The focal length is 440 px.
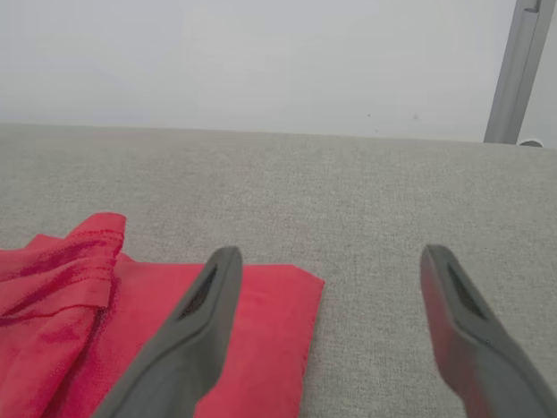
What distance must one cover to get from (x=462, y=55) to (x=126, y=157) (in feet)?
1.395

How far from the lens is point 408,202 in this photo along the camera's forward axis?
1.139 feet

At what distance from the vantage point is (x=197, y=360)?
8.2 cm

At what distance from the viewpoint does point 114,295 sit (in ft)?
0.750

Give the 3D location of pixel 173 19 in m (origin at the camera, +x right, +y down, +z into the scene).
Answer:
(-0.135, -0.246, 0.570)

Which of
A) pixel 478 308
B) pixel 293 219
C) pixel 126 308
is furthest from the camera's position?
pixel 293 219

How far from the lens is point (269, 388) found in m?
0.210

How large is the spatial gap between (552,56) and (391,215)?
16.71 inches

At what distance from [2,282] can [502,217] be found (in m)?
0.326

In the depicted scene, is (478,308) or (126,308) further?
(126,308)

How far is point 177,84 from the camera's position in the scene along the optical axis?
2.052 feet

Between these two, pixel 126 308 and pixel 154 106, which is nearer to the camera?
pixel 126 308

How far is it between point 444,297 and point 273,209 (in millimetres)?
255

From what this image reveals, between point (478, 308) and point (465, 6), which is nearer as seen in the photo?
point (478, 308)

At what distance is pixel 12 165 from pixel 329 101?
382 mm

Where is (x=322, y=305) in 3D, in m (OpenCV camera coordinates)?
(0.026, 0.058, 0.268)

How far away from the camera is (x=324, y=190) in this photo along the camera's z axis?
0.364m

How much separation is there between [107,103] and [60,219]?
366 mm

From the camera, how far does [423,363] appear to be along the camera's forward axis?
0.234m

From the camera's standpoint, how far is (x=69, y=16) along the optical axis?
587 millimetres

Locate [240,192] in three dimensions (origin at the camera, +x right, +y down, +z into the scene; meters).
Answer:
(-0.030, -0.014, 0.362)

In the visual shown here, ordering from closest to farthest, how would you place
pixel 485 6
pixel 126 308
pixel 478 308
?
pixel 478 308 → pixel 126 308 → pixel 485 6

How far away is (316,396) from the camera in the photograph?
226 mm
